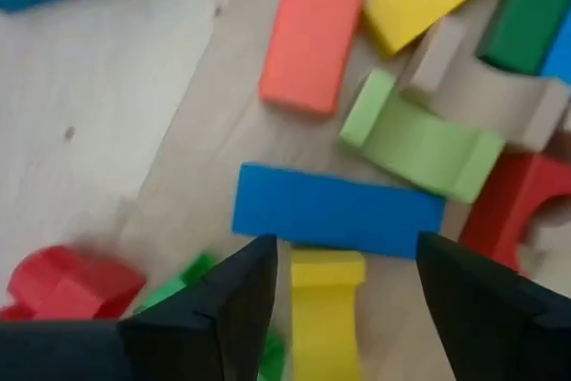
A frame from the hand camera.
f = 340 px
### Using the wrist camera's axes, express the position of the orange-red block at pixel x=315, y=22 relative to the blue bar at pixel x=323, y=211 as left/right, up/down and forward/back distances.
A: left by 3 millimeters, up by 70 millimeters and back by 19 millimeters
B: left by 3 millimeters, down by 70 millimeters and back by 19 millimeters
A

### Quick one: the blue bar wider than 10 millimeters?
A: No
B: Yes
B

